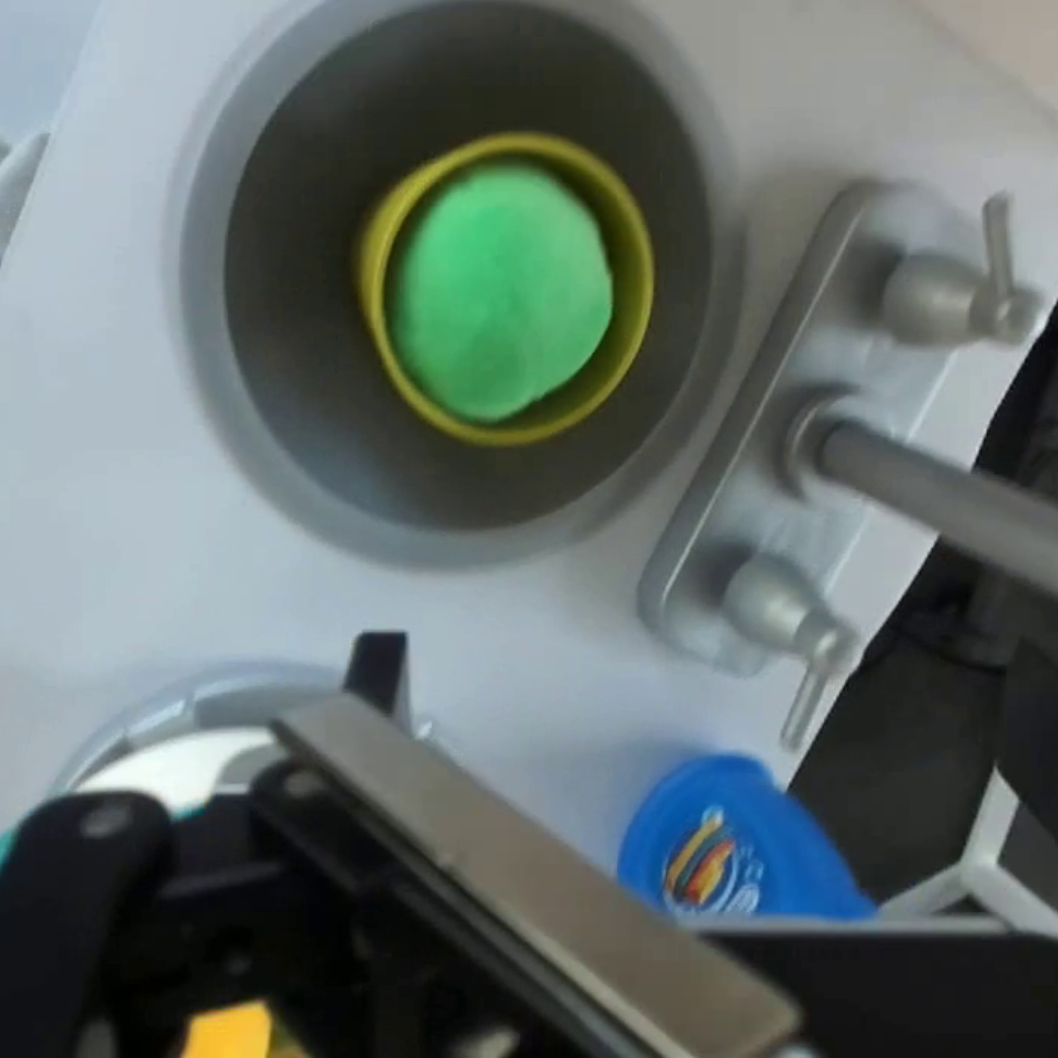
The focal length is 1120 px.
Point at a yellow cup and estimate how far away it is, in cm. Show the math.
Location: (560, 155)
Edge pixels: (453, 149), (569, 427)
Apparent size = sqrt((569 - 453)**2 + (427 - 149)**2) = 301 px
True size ~ 7.9 cm
Depth = focal length * true size / apparent size = 1120 * 7.9 / 301 = 29.4 cm
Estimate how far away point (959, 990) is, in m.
0.09
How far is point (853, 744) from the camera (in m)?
2.04
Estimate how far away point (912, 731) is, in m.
2.08
